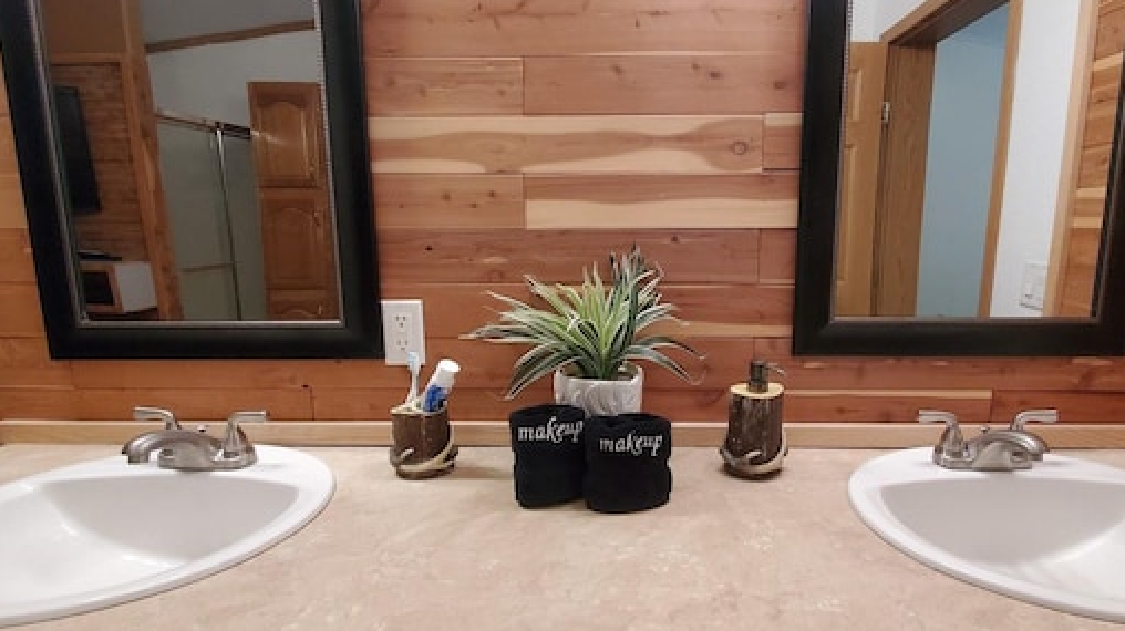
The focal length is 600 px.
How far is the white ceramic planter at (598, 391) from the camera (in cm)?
92.5
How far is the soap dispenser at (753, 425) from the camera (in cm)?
94.1
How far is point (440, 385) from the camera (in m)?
0.947
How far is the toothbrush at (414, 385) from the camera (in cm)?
101.1
